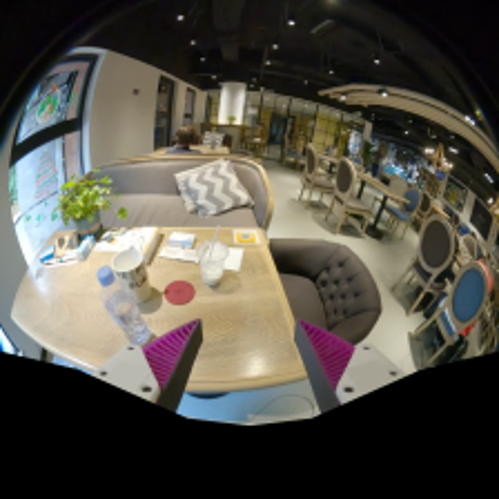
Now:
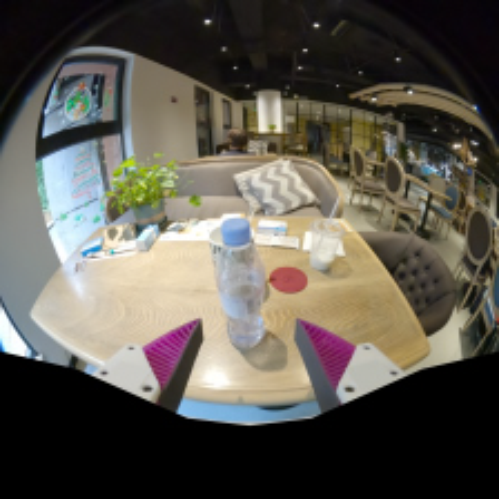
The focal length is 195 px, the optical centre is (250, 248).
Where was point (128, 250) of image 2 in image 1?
[71, 259]
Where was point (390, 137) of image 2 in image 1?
[356, 134]
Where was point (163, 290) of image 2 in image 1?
[92, 297]
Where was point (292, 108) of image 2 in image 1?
[257, 100]
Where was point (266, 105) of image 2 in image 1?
[229, 97]
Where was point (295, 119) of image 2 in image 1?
[257, 111]
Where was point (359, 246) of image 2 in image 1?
[261, 260]
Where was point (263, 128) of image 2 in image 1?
[223, 119]
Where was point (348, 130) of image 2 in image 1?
[312, 125]
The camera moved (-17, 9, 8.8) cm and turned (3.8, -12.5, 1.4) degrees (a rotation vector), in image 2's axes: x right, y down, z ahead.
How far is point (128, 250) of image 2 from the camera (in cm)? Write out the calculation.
Same point in image 1: (71, 259)
Lens distortion: too large to triangulate
Estimated depth ≈ 56.5 cm
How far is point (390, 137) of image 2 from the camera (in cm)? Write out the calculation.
Same point in image 1: (356, 134)
Lens distortion: too large to triangulate
Estimated depth ≈ 418.0 cm
